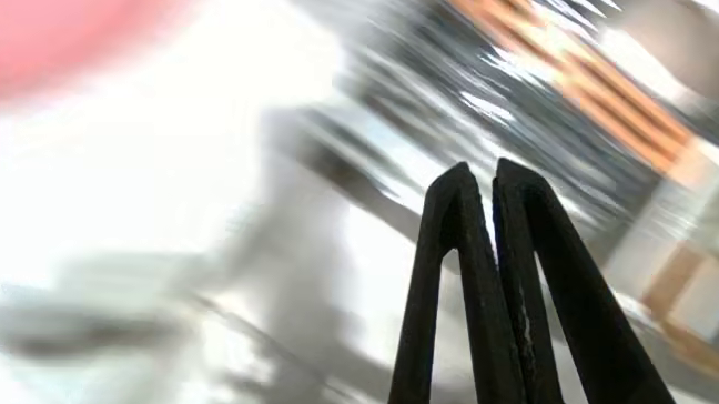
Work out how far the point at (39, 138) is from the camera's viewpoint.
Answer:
approximately 27.8 centimetres
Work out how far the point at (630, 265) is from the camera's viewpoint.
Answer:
approximately 61.0 centimetres
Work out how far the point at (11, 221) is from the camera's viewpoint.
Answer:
approximately 27.7 centimetres
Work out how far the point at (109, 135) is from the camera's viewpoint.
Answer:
approximately 27.9 centimetres
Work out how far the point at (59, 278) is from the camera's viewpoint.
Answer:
approximately 27.6 centimetres
